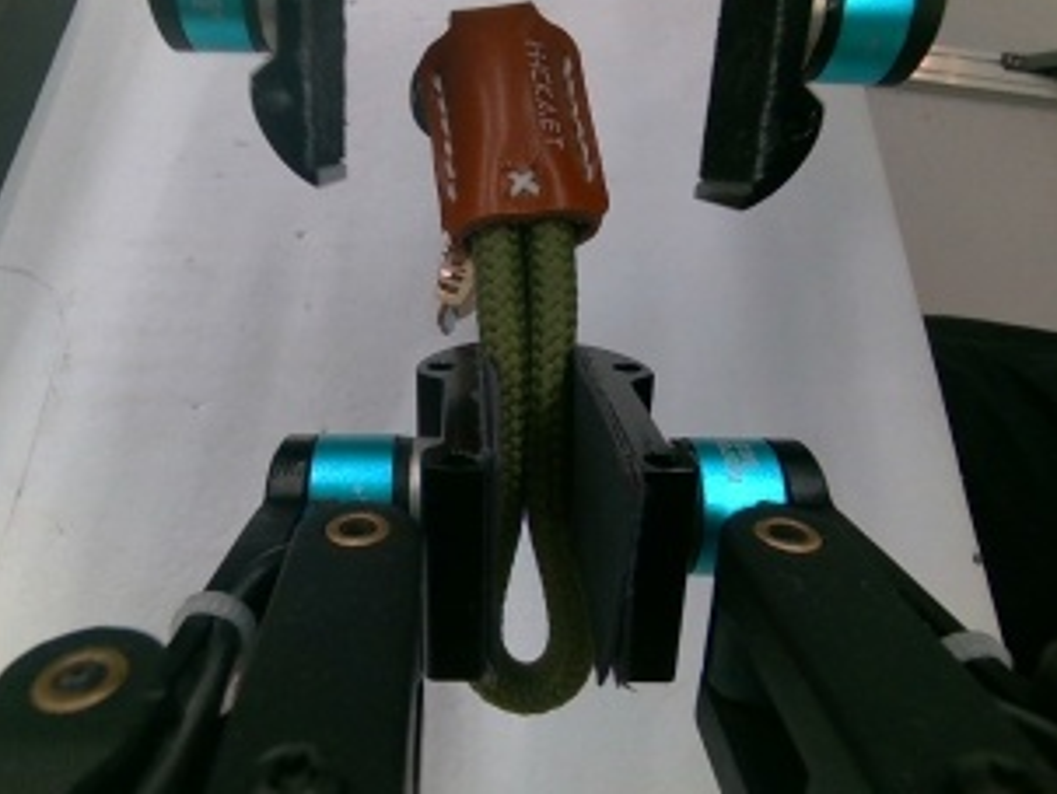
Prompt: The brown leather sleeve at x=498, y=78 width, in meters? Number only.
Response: 0.019

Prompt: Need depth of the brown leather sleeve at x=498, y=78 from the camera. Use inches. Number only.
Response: 3.6

